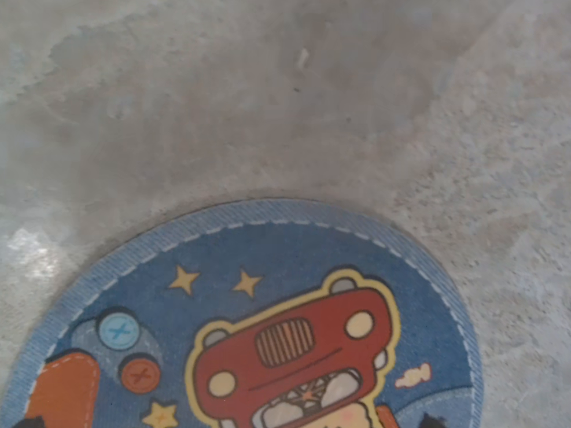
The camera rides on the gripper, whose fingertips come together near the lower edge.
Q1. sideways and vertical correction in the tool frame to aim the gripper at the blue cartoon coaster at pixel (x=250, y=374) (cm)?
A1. To line the gripper up with the blue cartoon coaster at pixel (x=250, y=374) in its own frame, it should move 0.5 cm right and 2.5 cm down.

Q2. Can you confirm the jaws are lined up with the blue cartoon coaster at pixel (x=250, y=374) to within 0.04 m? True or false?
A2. true

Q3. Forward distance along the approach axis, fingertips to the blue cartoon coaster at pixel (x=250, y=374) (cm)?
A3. The blue cartoon coaster at pixel (x=250, y=374) is 3.5 cm ahead.

